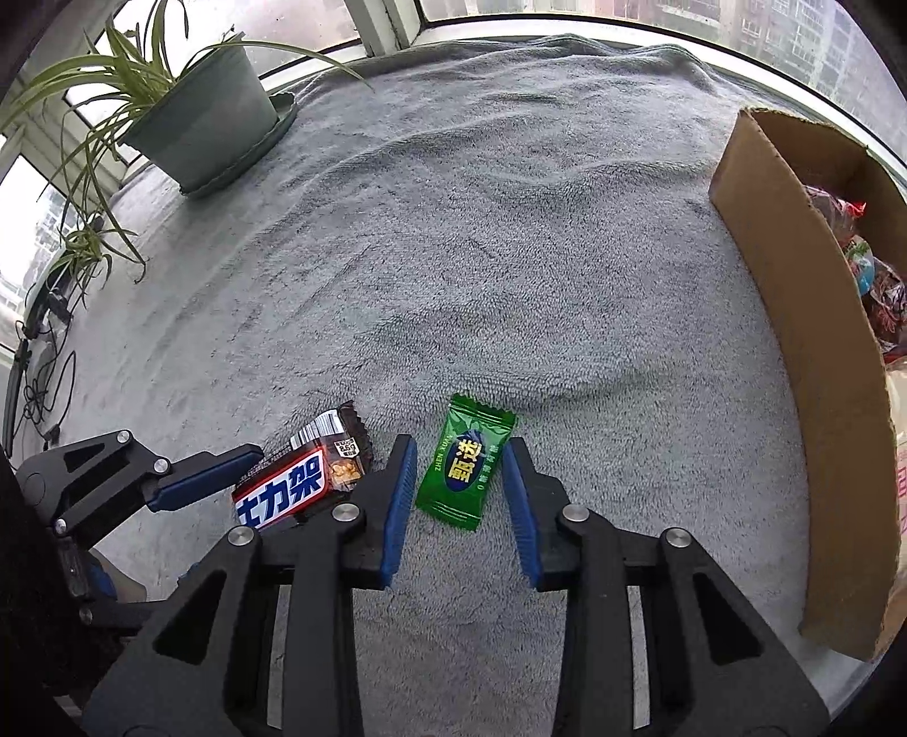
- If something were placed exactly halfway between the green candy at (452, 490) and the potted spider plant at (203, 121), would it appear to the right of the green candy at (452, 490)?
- No
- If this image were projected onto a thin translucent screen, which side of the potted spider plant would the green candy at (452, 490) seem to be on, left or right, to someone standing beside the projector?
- Right
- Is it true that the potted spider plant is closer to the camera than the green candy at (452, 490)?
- No
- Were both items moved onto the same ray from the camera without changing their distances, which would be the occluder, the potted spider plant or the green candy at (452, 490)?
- The green candy
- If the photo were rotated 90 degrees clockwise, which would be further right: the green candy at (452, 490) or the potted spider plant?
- The potted spider plant
